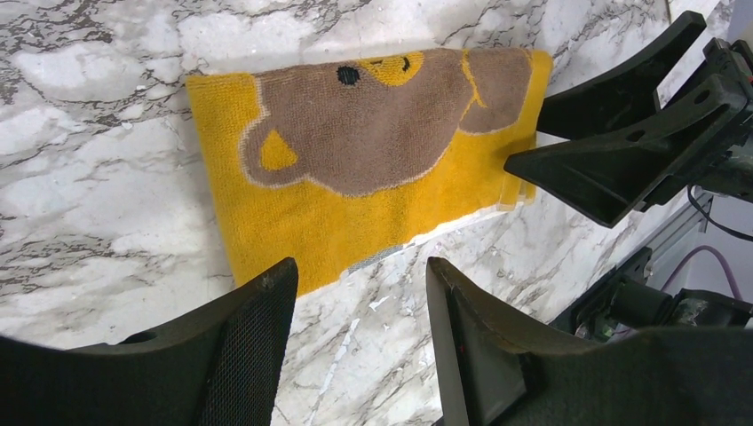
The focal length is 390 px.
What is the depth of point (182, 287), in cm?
20.2
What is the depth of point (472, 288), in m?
0.108
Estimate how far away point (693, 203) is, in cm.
62.5
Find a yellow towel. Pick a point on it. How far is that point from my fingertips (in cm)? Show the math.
Where the fingertips would meet: at (361, 265), depth ≈ 14.9 cm
Yellow towel: at (356, 148), depth ≈ 21.2 cm
Ahead = object depth - fingertip depth = 21.2 - 14.9 = 6.3 cm
Right of the fingertips ≈ -0.6 cm
Down from the fingertips ≈ -5.7 cm
Straight-line distance = sqrt(ahead^2 + right^2 + down^2) = sqrt(6.3^2 + (-0.6)^2 + (-5.7)^2) = 8.5 cm
